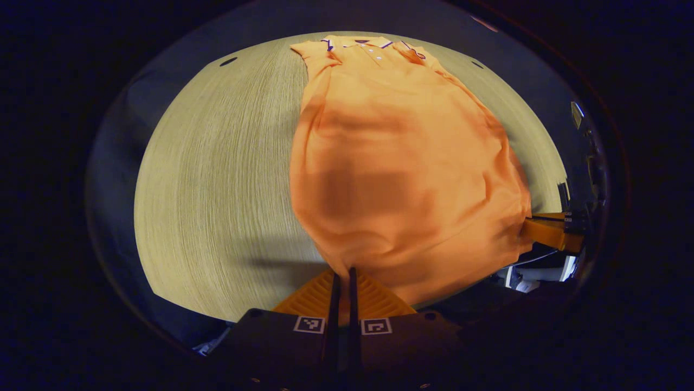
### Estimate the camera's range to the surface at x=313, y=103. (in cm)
It's 16.2 cm away.

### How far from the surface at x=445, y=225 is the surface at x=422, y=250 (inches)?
Close to 1.4 in.

